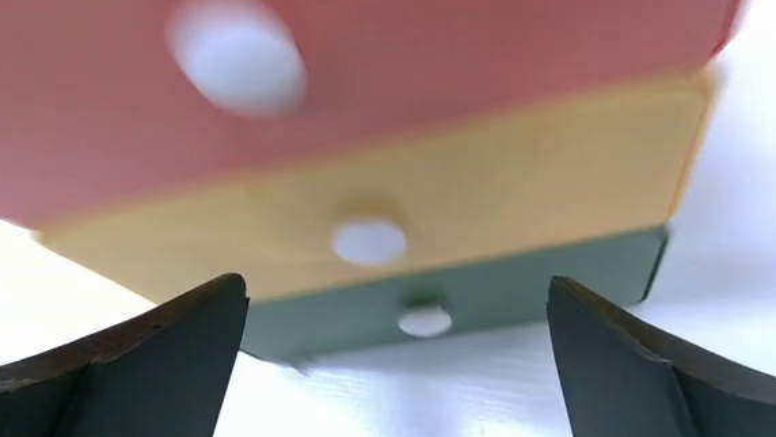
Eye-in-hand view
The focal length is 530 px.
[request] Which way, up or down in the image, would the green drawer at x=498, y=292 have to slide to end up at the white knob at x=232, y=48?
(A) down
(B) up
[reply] (B)
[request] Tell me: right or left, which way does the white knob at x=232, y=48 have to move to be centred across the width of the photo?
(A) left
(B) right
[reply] (B)
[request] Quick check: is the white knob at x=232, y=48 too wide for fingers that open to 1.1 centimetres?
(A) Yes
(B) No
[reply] (A)
